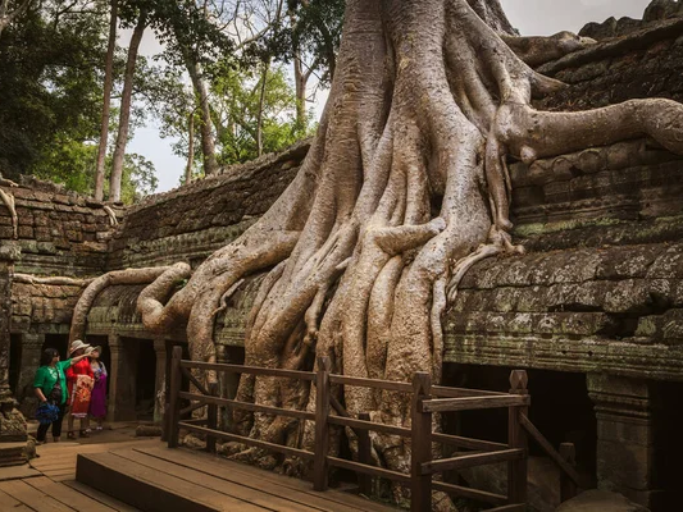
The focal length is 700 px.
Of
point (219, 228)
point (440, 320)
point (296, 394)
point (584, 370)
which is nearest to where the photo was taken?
point (584, 370)

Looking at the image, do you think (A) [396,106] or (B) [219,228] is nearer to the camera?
(A) [396,106]

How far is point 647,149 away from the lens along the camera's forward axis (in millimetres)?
5150

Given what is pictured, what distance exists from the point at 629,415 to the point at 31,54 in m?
19.0

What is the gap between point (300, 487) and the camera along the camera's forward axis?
434 cm

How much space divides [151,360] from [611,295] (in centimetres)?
882

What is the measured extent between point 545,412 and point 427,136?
8.72 ft

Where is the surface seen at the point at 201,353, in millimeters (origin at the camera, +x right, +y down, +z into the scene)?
(-1444, 1014, 7225)

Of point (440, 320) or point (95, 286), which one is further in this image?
point (95, 286)

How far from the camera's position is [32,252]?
12588 mm

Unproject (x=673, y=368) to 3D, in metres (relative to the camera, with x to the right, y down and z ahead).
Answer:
(1.75, 0.59, 3.67)

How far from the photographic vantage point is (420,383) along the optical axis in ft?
11.3

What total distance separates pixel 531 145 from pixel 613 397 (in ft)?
8.31

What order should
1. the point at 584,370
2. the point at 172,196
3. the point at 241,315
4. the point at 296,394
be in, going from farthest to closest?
the point at 172,196 > the point at 241,315 > the point at 296,394 > the point at 584,370

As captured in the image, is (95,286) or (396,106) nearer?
(396,106)

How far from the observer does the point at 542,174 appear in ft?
18.9

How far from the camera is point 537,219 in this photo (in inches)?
229

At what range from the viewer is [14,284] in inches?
421

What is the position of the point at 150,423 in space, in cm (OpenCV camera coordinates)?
(-249, 218, 911)

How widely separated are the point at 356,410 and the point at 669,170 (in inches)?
112

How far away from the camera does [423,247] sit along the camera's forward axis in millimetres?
5384

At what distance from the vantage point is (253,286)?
7.30 meters

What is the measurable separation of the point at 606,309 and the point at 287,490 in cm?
219
